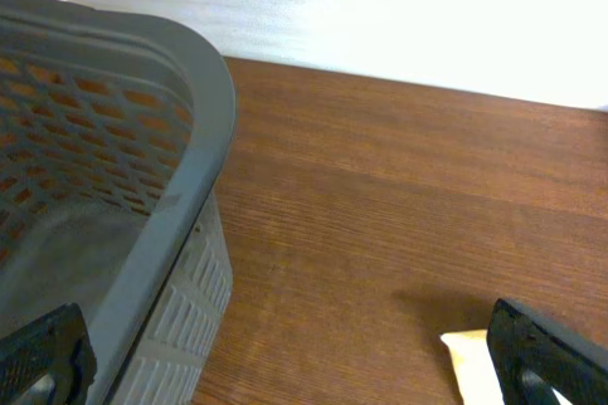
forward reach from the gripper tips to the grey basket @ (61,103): 218 millimetres
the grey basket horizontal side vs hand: Left
